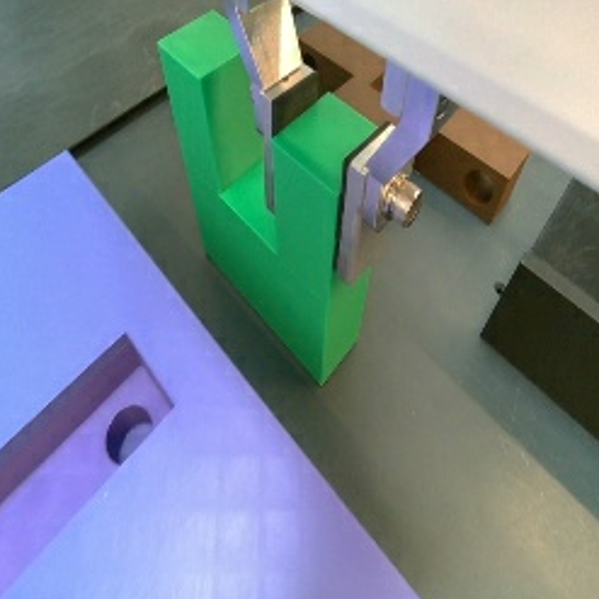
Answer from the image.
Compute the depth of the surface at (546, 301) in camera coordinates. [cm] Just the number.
17.2
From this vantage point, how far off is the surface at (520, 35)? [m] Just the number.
0.058
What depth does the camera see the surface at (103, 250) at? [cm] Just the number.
16.9
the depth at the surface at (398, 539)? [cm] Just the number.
16.6
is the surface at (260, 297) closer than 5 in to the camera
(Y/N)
N
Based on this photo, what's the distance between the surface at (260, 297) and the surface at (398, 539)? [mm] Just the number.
111
